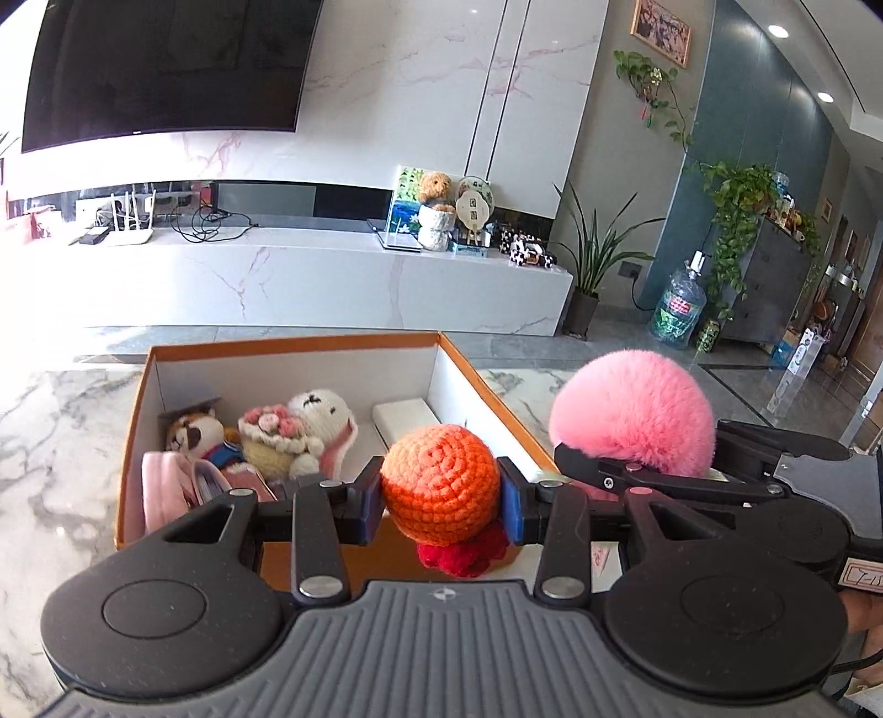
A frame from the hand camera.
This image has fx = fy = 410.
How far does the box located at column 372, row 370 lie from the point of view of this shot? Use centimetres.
41.9 centimetres
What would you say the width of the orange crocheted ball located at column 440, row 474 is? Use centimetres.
3.7 centimetres
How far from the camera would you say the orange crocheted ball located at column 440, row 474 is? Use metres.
0.122 metres
